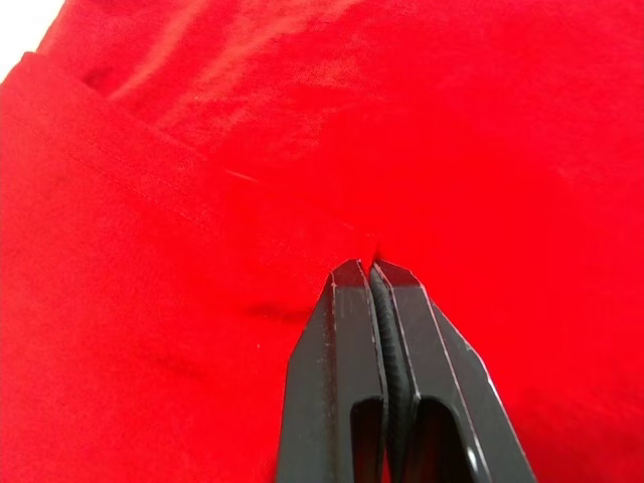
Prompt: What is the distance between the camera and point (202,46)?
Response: Roughly 0.147 m.

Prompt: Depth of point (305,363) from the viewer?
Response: 0.064 m, roughly.

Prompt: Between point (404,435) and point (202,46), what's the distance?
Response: They're about 0.146 m apart.

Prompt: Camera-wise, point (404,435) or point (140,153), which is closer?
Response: That would be point (404,435).

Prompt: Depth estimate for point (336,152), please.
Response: Looks like 0.120 m.

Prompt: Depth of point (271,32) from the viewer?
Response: Estimated at 0.143 m.

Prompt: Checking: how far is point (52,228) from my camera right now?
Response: Its depth is about 0.124 m.

